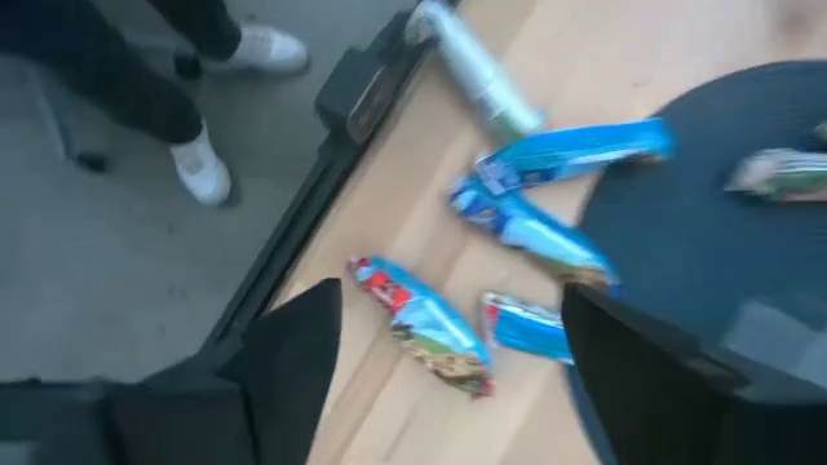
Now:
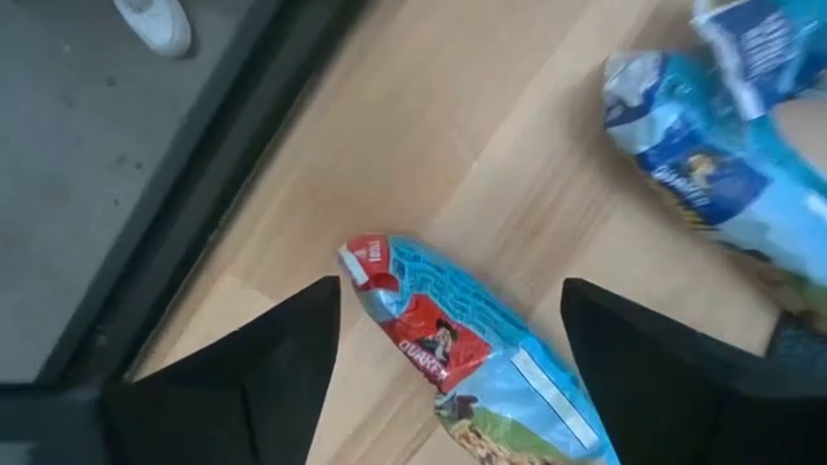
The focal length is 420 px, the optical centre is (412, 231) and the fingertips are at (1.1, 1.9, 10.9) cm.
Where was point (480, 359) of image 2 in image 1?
[410, 299]
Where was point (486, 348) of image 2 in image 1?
[413, 295]
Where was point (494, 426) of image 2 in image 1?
[423, 340]
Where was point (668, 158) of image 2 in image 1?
[474, 211]
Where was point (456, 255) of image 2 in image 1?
[403, 263]
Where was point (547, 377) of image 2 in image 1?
[443, 315]
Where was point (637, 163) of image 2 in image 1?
[463, 214]
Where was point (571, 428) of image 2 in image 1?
[457, 338]
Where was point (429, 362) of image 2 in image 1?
[388, 300]
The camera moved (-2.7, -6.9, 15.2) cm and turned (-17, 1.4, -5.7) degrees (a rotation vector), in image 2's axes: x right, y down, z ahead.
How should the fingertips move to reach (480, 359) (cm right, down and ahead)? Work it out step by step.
Same point in image 1: (410, 299)
Lens distortion: small
Without the rotation = (410, 299) rotated by (17, -1.4, 5.7) degrees = (399, 173)
Disparity in y = 173 - 359 = -186 px
Pixels from centre = 173 - 231 = -58 px
Depth = (focal length · move down - pixels from centre · move ahead) / disparity = (420 · (-6.9) - (-58) · 15.2) / (-186) = (-2898 - (-881.6)) / (-186) = -2016.4 / (-186) = 10.8 cm
Right of the camera = (x - centre x) · depth / focal length = (480 - 412) · 10.8 / 420 = 1.7 cm
Down from the camera = (y - centre y) · depth / focal length = (359 - 231) · 10.8 / 420 = 3.3 cm
Offset = (right, down, depth) - fingertips = (1.7, 3.3, 10.8) - (1.1, 1.9, 10.9) = (0.6, 1.4, -0.1) cm
Would closing now pinch that exact spot? maybe
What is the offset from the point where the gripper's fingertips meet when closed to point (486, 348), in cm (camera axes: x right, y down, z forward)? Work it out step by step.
Same point in image 1: (413, 295)
Lens distortion: small
Without the rotation = (413, 295) rotated by (17, -1.4, 5.7) degrees = (403, 169)
Disparity in y = 169 - 348 = -179 px
Pixels from centre = 169 - 231 = -62 px
Depth = (focal length · move down - pixels from centre · move ahead) / disparity = (420 · (-6.9) - (-62) · 15.2) / (-179) = (-2898 - (-942.4)) / (-179) = -1955.6 / (-179) = 10.9 cm
Right of the camera = (x - centre x) · depth / focal length = (486 - 412) · 10.9 / 420 = 1.9 cm
Down from the camera = (y - centre y) · depth / focal length = (348 - 231) · 10.9 / 420 = 3.0 cm
Offset = (right, down, depth) - fingertips = (1.9, 3.0, 10.9) - (1.1, 1.9, 10.9) = (0.8, 1.1, 0.0) cm
Would closing now pinch that exact spot? maybe
